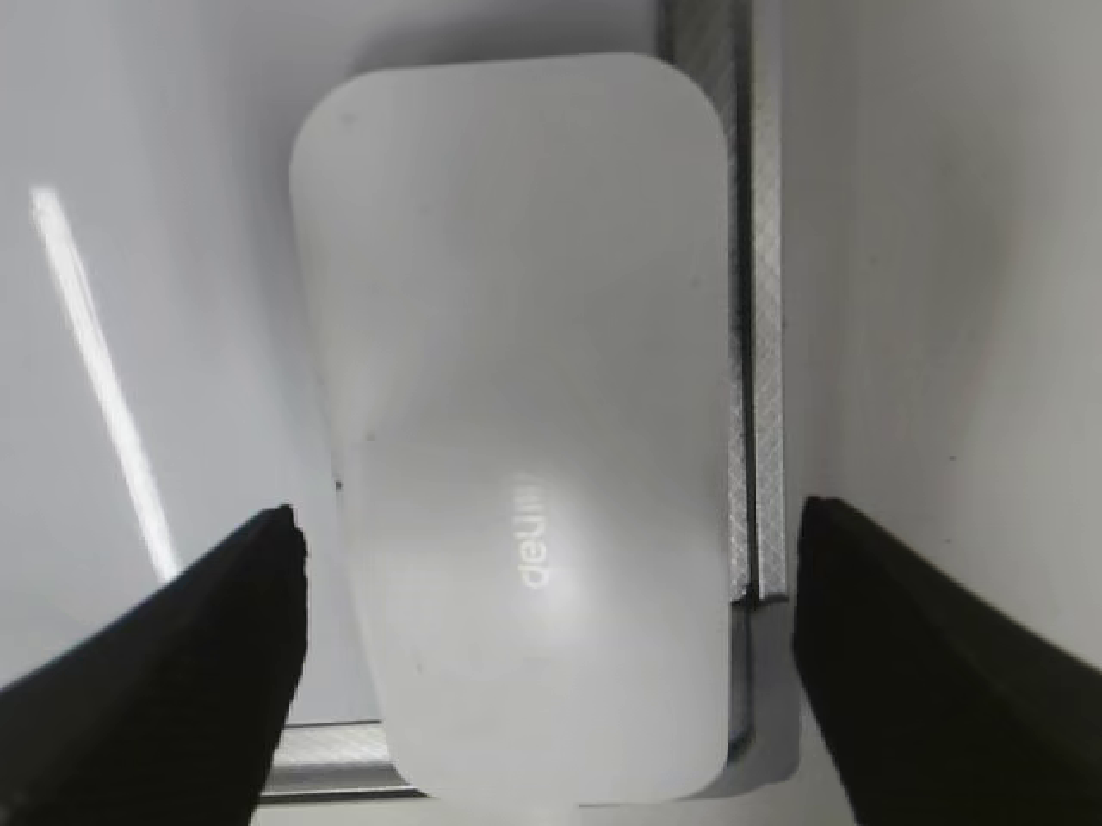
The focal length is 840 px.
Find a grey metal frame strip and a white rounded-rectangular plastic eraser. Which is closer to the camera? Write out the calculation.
Grey metal frame strip: at (744, 346), depth: about 16.1 cm
White rounded-rectangular plastic eraser: at (519, 432), depth: about 13.7 cm
Depths: 13.7 < 16.1
Closer: white rounded-rectangular plastic eraser
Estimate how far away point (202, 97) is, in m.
0.155
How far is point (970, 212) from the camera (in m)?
0.158
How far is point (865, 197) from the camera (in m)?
0.159
